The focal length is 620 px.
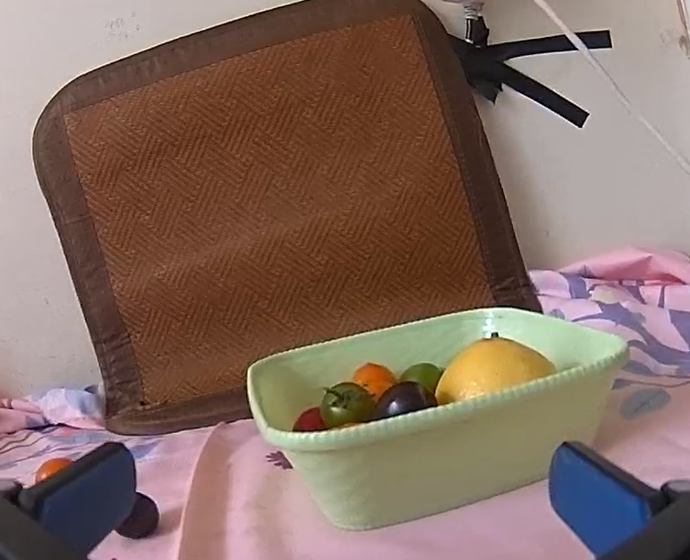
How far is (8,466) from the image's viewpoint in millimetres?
417

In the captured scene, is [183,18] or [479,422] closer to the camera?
[479,422]

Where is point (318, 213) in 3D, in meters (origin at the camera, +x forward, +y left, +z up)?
(0.538, 0.022, 0.057)

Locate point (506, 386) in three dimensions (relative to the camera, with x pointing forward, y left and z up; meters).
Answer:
(0.267, -0.070, -0.046)

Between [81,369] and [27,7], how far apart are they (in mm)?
354

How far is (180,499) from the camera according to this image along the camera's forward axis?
317 millimetres

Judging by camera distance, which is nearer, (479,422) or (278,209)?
(479,422)

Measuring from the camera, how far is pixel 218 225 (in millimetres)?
538

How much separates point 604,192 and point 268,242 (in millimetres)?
328

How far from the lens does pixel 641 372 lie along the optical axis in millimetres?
368

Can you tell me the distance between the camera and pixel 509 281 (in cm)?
55.5

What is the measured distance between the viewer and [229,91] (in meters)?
0.522

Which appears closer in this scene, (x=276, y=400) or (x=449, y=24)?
(x=276, y=400)

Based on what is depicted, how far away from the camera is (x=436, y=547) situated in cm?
23.3

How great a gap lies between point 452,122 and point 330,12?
145mm

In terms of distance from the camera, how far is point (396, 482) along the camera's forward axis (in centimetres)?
24.8

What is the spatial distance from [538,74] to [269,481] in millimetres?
450

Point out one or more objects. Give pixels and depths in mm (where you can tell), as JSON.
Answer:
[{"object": "basket", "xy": [379, 470], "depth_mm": 244}, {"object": "dark plum", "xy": [141, 518]}]
